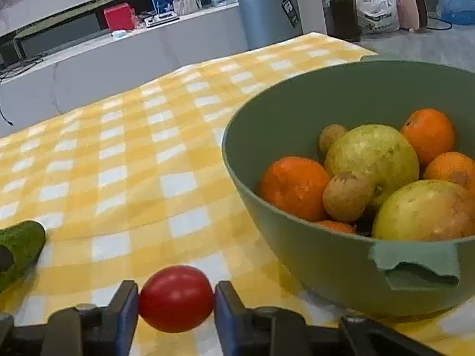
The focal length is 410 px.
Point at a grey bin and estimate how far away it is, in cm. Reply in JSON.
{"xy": [265, 14], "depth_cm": 146.9}
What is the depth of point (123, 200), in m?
0.354
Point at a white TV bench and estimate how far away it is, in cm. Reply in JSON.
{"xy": [129, 46], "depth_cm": 165.5}
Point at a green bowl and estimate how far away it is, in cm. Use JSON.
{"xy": [292, 231], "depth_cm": 16.2}
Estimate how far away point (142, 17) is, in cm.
182.5
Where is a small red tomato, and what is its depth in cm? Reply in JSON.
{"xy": [177, 298], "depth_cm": 13.5}
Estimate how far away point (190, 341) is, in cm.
21.6
